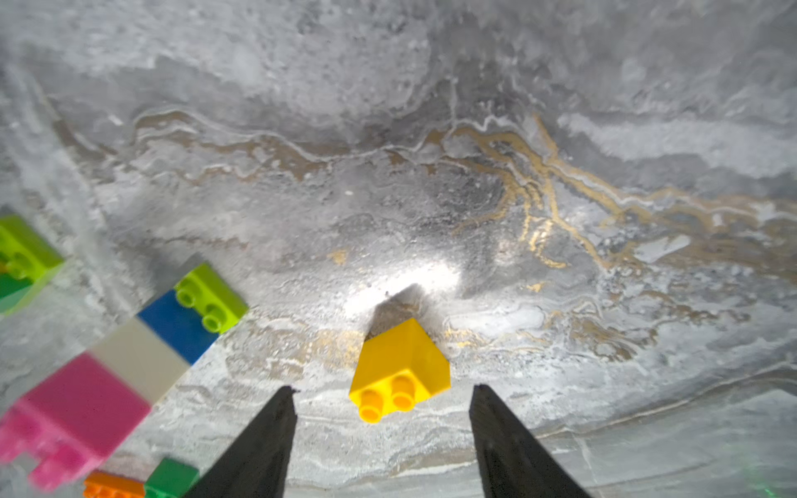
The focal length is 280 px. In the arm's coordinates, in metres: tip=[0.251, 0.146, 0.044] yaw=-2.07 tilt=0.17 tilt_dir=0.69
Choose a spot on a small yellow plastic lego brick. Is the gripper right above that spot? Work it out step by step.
Small yellow plastic lego brick: pixel (402, 372)
Where the gripper would land: (396, 357)
Gap right in the image: about 0.003 m
Gap up in the image: about -0.002 m
Image right, in the arm's axes = (cos(yaw), sin(yaw)) = (cos(-2.07), sin(-2.07)) = (-0.479, -0.878)
Image up, in the arm's axes = (-sin(yaw), cos(yaw)) = (0.878, -0.479)
Move = gap right * image right + gap up * image up = 0.003 * (-0.479, -0.878) + (-0.002) * (0.878, -0.479) = (-0.003, -0.002) m
New position = tip + move = (0.251, 0.146) + (-0.003, -0.002) = (0.248, 0.144) m
Length of the move = sqrt((-0.003)^2 + (-0.002)^2) = 0.004 m
Lined up (within 0.02 m)? 0.004 < 0.02, so yes
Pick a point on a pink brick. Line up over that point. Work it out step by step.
Pink brick: pixel (73, 419)
Where the gripper would land: (396, 357)
Gap right in the image: about -0.104 m
Gap up in the image: about -0.004 m
Image right, in the arm's axes = (cos(yaw), sin(yaw)) = (cos(-2.07), sin(-2.07)) = (-0.479, -0.878)
Image up, in the arm's axes = (-sin(yaw), cos(yaw)) = (0.878, -0.479)
Move = gap right * image right + gap up * image up = -0.104 * (-0.479, -0.878) + (-0.004) * (0.878, -0.479) = (0.046, 0.093) m
New position = tip + move = (0.251, 0.146) + (0.046, 0.093) = (0.297, 0.239) m
Length of the move = sqrt(0.046^2 + 0.093^2) = 0.104 m
Lined up to begin with (within 0.02 m)? 0.104 >= 0.02, so no
